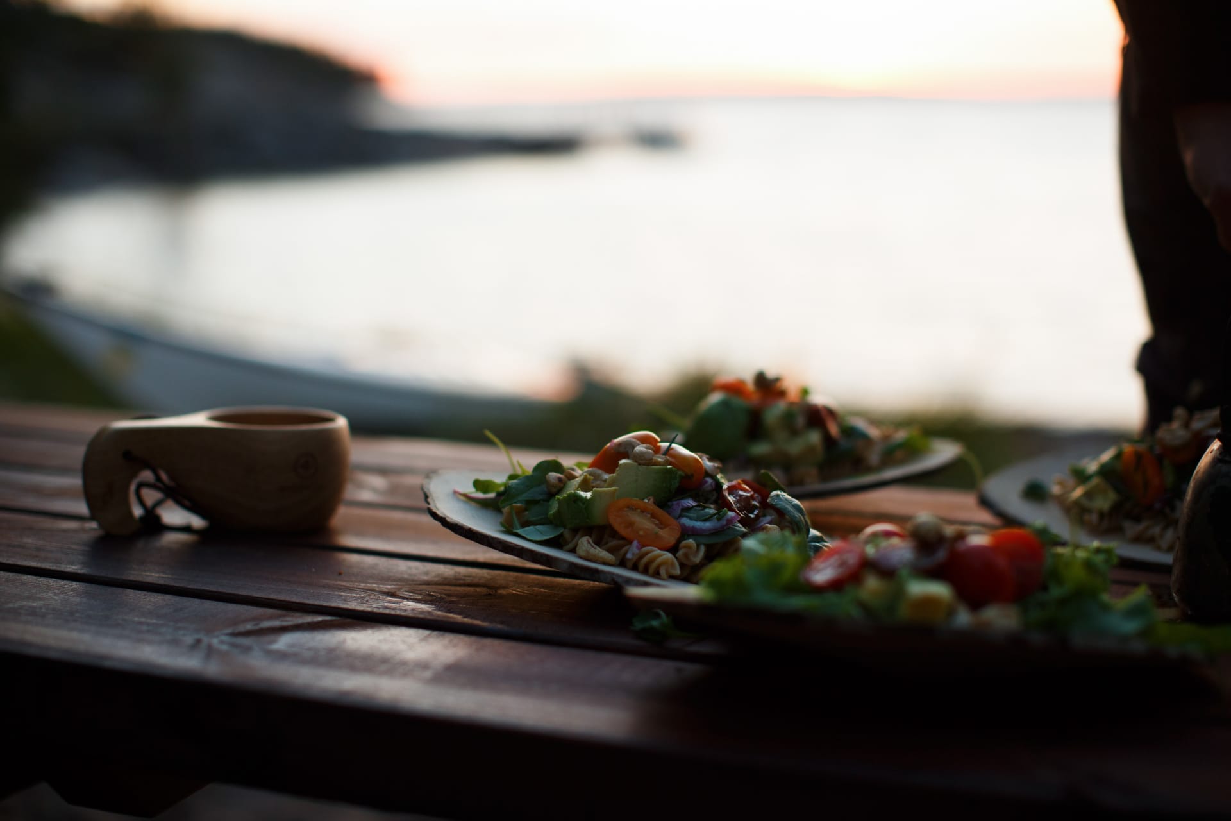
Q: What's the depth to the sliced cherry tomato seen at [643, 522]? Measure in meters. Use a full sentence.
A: The camera sees the sliced cherry tomato seen at [643, 522] at a depth of 0.739 m.
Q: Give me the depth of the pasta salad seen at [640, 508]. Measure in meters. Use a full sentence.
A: The depth of the pasta salad seen at [640, 508] is 0.742 m.
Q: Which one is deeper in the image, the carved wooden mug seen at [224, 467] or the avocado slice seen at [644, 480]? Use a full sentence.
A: For the avocado slice seen at [644, 480] versus the carved wooden mug seen at [224, 467], the deeper object is the carved wooden mug.
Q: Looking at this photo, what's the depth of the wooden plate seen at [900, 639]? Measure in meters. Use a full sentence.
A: The picture puts the wooden plate seen at [900, 639] at a depth of 0.599 m.
